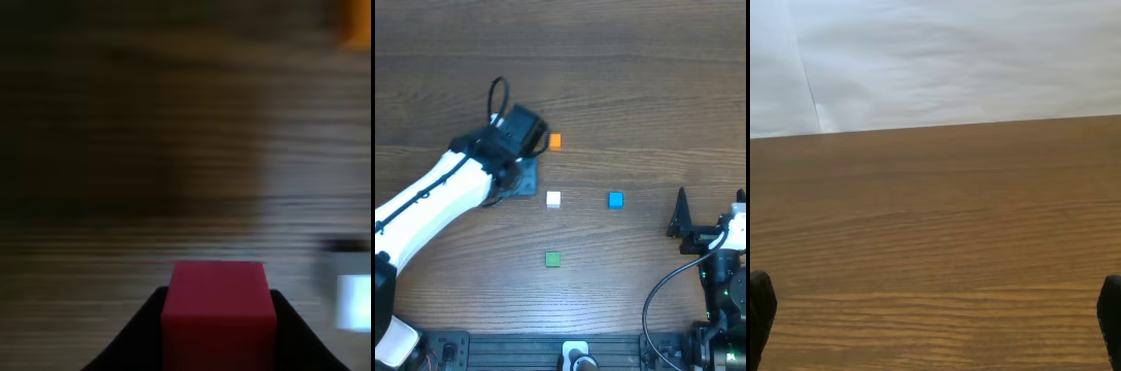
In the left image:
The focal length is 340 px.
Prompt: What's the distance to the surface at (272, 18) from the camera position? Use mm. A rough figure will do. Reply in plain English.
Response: The camera is 142 mm from the surface at (272, 18).

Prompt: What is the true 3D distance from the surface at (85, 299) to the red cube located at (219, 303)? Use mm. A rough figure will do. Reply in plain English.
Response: roughly 109 mm

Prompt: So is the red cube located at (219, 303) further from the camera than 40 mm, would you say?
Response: Yes

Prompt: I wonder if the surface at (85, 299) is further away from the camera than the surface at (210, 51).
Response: Yes

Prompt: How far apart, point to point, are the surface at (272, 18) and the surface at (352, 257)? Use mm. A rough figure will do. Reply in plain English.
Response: About 116 mm apart.

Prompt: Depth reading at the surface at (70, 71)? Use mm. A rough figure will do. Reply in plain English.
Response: Its depth is about 152 mm.

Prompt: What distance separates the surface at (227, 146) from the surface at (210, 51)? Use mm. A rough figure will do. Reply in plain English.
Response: Close to 43 mm.

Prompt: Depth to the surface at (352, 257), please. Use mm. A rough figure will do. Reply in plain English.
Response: It's about 154 mm away.

